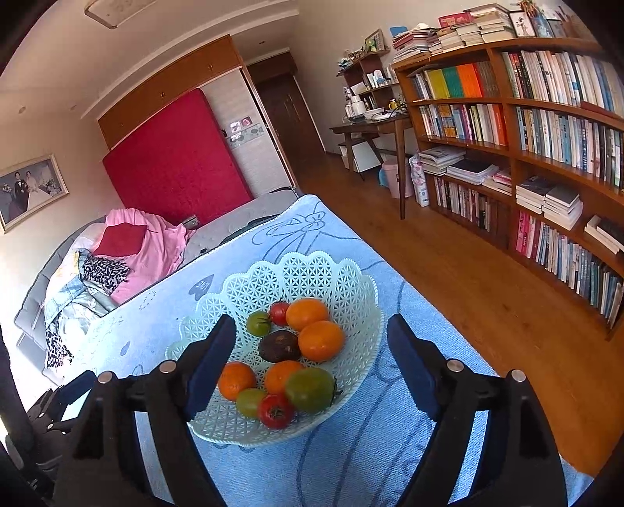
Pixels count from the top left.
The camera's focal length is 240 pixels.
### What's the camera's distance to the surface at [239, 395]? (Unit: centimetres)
16.7 centimetres

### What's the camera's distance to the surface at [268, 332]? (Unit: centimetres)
25.3 centimetres

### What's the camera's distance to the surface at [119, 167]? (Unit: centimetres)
243.0 centimetres

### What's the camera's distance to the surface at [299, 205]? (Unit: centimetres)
55.5 centimetres

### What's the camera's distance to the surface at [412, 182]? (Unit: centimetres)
183.3 centimetres

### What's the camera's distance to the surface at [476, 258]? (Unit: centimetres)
109.8 centimetres

